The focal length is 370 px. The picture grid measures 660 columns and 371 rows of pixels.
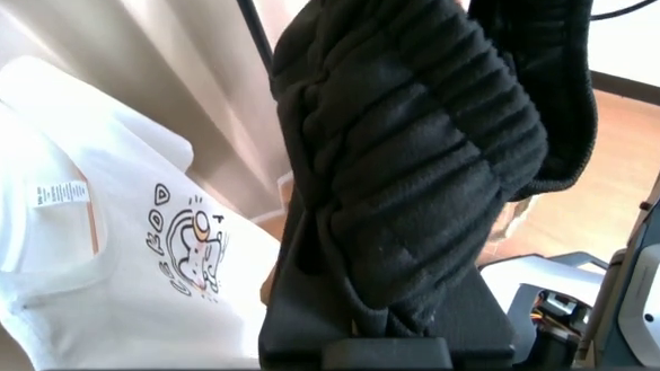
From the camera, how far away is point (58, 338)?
28.1 centimetres

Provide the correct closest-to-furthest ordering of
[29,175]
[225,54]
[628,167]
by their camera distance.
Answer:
1. [29,175]
2. [225,54]
3. [628,167]

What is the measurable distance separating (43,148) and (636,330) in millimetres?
606

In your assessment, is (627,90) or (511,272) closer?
(511,272)

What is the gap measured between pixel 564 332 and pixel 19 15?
124.3cm

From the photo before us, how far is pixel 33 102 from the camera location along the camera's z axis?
14.40 inches

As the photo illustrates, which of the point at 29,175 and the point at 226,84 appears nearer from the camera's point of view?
the point at 29,175

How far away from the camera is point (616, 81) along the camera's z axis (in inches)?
53.92

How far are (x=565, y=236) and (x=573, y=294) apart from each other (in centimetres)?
39.8

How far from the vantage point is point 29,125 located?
1.159ft

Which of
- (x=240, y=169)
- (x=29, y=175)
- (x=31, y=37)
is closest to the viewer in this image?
(x=29, y=175)

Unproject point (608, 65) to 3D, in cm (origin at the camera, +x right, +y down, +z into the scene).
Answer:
(106.1, -45.5, 135.3)

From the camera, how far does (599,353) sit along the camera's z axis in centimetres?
37.1

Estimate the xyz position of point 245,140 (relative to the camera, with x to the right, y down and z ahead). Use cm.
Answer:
(-24.6, -13.3, 108.5)

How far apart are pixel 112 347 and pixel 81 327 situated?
3.4cm

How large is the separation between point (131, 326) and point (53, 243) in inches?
4.17

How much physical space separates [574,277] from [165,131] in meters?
1.015

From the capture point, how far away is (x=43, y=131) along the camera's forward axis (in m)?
0.364

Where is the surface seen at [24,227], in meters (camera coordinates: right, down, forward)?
(-0.245, 0.033, 0.299)

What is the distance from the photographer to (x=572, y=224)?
1.255 metres

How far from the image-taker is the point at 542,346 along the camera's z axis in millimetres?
921

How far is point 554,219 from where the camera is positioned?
1273 mm

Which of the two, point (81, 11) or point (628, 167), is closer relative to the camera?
point (81, 11)
